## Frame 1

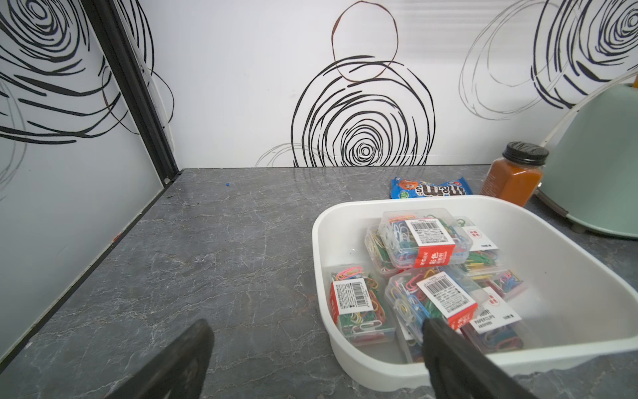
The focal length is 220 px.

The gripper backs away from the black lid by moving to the left.
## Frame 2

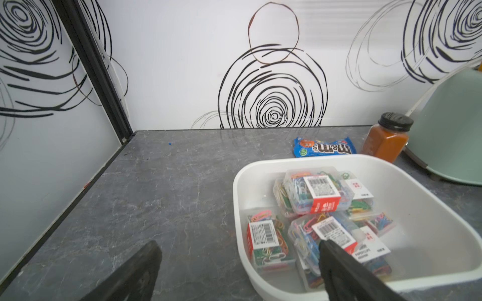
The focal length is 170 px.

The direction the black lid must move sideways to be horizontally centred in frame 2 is left.
